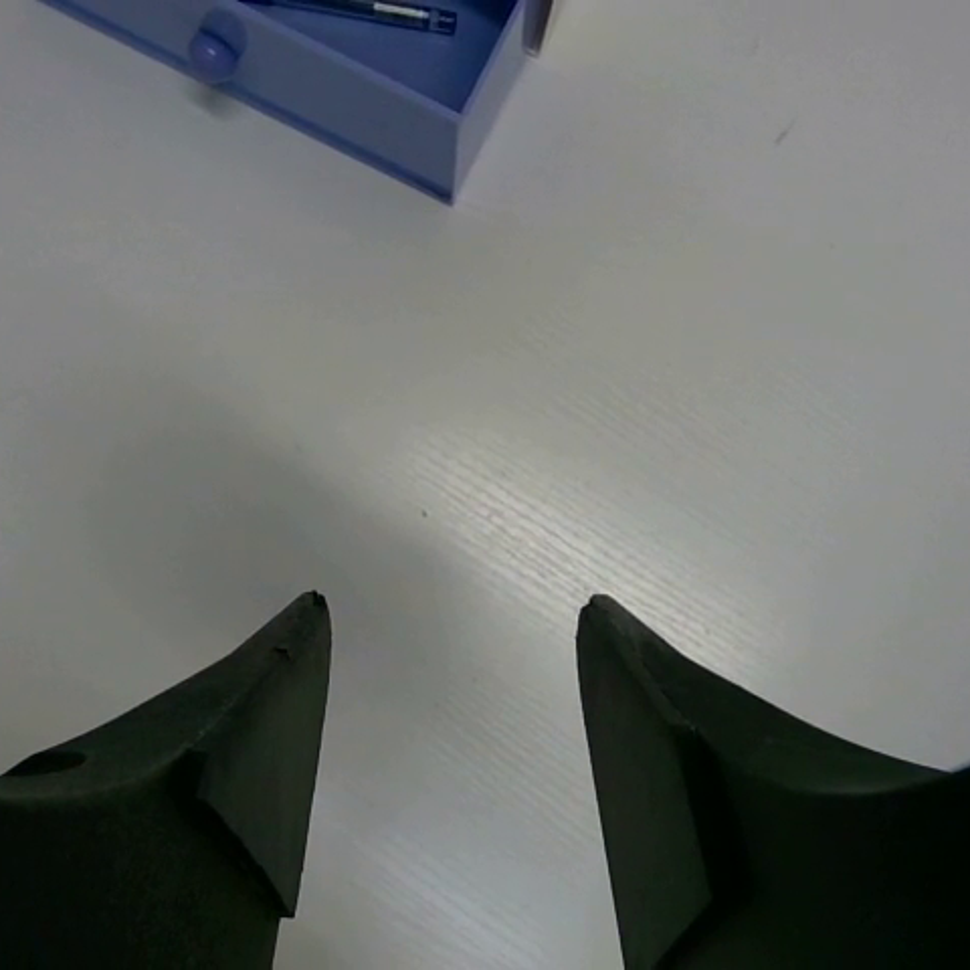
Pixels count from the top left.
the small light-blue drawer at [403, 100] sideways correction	20mm left
